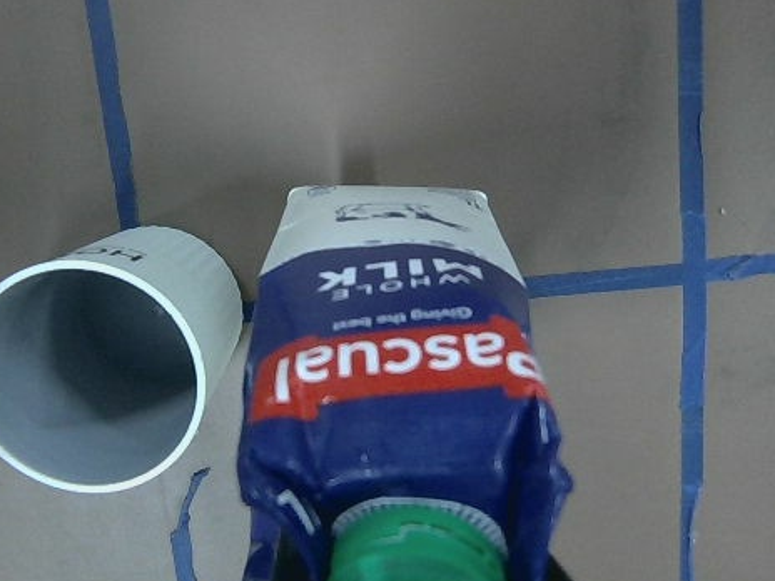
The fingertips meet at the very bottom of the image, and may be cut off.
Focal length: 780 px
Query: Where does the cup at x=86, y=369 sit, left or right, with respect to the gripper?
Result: left
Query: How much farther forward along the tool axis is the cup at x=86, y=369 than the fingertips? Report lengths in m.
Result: 0.181 m.
